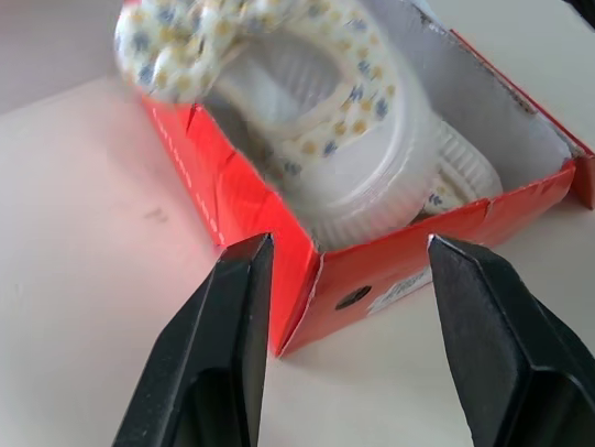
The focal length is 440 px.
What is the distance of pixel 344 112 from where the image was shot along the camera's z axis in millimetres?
177

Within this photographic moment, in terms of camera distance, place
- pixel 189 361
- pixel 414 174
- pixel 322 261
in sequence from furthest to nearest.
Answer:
pixel 414 174 > pixel 322 261 > pixel 189 361

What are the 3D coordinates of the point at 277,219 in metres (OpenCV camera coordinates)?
(-0.006, -0.001, 0.141)

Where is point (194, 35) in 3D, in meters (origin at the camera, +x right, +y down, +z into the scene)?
(-0.034, -0.062, 0.145)

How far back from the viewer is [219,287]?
0.072 meters

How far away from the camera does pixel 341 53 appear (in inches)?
6.72

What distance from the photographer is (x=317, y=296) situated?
0.136 meters

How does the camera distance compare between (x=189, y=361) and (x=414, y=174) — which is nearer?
(x=189, y=361)

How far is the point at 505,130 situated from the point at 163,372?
219 millimetres

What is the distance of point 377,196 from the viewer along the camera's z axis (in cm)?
17.0

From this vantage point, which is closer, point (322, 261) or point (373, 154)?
point (322, 261)

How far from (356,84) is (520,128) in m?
0.101

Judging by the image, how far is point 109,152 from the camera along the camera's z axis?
0.238 meters

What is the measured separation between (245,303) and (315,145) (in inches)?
4.81

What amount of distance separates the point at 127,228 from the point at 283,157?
8.4 centimetres

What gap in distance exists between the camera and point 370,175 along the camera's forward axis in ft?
0.561

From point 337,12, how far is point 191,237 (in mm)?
121

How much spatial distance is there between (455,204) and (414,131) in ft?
0.167

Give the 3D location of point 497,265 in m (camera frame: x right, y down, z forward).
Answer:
(0.036, 0.008, 0.076)

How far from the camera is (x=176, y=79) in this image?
0.472 feet

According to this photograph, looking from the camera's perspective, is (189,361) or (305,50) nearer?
(189,361)

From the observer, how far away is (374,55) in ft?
0.563

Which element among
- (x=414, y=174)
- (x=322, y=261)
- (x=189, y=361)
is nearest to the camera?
(x=189, y=361)
